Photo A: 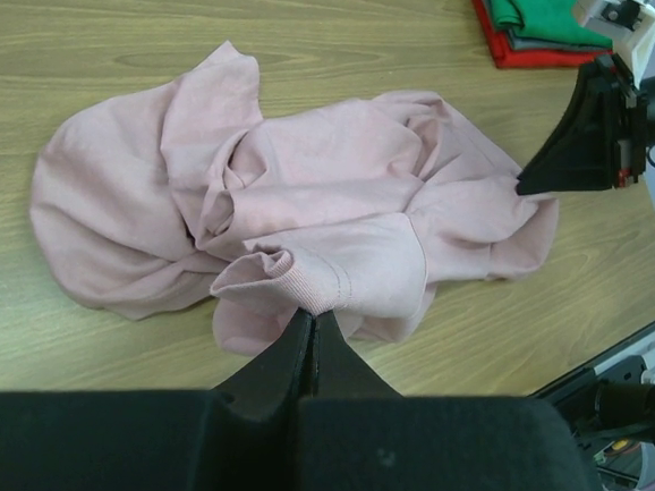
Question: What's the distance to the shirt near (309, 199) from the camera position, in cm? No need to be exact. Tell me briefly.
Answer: Somewhere near 33cm.

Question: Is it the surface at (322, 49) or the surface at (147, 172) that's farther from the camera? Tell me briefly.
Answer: Probably the surface at (322, 49).

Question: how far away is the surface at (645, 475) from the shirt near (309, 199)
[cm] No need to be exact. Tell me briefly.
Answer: Looks like 54cm.

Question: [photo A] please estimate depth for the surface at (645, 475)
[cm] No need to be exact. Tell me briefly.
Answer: Somewhere near 52cm.

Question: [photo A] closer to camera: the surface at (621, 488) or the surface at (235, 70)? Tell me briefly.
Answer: Closer: the surface at (235, 70)

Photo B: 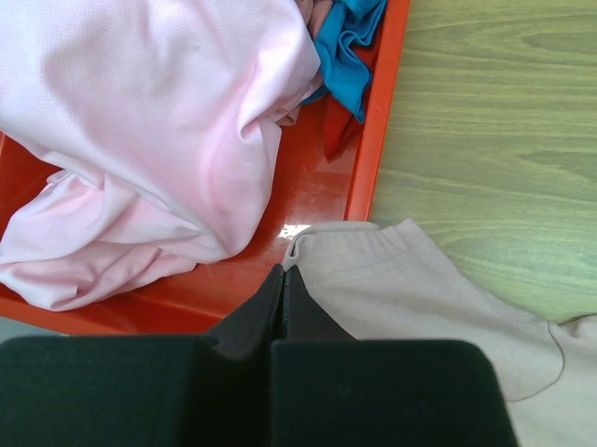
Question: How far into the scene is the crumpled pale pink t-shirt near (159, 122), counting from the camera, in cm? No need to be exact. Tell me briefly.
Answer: 21cm or so.

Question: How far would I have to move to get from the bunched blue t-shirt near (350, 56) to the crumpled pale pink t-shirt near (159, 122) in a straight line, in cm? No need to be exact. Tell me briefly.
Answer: 13cm

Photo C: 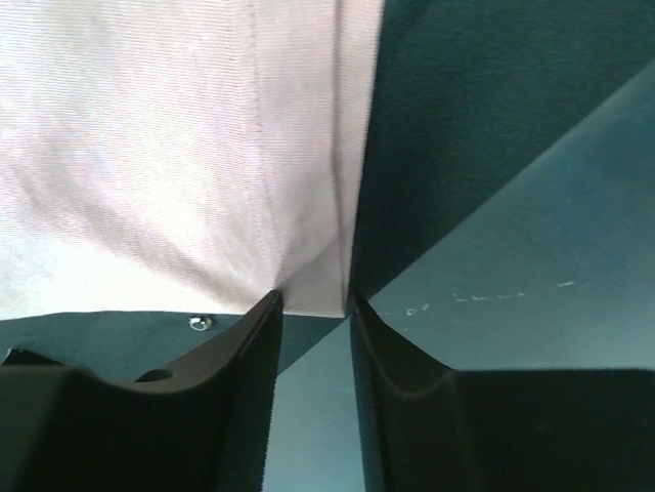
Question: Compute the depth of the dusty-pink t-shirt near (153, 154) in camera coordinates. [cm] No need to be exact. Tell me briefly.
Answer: Maybe 11cm.

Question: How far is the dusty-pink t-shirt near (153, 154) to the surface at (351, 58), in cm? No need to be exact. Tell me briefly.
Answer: About 6cm.

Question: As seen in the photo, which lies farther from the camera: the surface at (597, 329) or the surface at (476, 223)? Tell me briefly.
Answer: The surface at (597, 329), it's more distant.

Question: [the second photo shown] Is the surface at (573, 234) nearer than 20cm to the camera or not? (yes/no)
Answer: no

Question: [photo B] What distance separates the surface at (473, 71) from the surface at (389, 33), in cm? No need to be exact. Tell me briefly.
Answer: That's roughly 10cm.

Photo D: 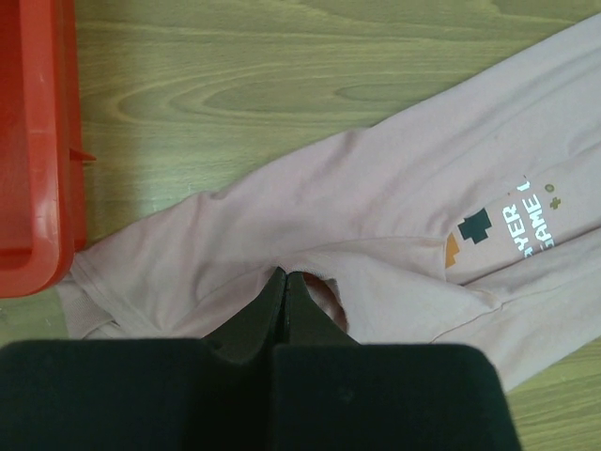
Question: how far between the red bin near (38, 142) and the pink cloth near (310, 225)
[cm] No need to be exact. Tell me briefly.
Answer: 16cm or so.

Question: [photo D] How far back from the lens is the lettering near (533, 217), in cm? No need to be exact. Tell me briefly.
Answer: It's roughly 30cm from the lens.

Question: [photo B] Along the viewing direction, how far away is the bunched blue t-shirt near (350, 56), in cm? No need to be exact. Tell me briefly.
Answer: 25cm.

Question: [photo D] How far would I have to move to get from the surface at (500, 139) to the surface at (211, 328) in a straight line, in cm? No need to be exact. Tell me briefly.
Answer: Roughly 26cm.

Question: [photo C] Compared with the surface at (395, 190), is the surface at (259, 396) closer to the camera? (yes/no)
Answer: yes

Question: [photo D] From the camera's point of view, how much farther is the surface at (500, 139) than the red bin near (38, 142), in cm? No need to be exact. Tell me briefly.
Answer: It's 13cm farther away.

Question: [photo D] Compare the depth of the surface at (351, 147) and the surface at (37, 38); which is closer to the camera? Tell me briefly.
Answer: The surface at (37, 38), it seems.

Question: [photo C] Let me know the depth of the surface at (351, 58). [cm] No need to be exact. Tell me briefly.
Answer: Somewhere near 9cm.

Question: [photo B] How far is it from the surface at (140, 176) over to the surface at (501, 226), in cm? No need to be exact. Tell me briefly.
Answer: Roughly 26cm.

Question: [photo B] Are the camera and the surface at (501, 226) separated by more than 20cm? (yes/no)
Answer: yes

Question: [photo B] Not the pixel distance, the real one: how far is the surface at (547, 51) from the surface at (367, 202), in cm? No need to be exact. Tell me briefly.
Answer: Estimated: 20cm.

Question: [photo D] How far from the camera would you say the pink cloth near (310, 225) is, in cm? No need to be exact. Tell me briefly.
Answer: Maybe 26cm.

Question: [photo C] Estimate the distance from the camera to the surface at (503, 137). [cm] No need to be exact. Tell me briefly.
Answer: I'd estimate 11cm.

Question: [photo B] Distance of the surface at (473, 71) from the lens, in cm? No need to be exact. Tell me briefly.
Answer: Its depth is about 29cm.

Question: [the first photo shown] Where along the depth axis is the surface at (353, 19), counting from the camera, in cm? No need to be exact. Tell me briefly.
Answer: It's 47cm away.

